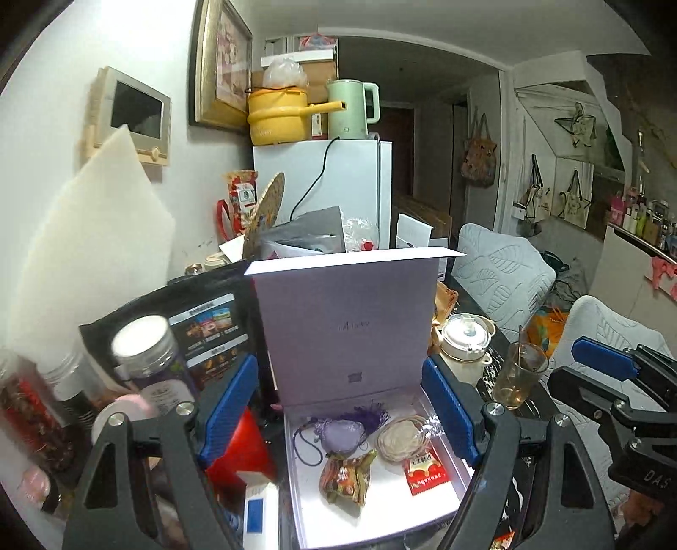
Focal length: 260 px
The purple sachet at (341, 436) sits 329 millimetres from the camera.
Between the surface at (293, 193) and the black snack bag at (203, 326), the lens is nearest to the black snack bag at (203, 326).
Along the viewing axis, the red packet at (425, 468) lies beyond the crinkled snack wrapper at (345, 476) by 42 millimetres.
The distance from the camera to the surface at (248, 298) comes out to 308 millimetres.
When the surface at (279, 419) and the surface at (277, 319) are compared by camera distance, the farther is the surface at (279, 419).
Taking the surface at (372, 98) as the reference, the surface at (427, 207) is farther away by 551 millimetres.
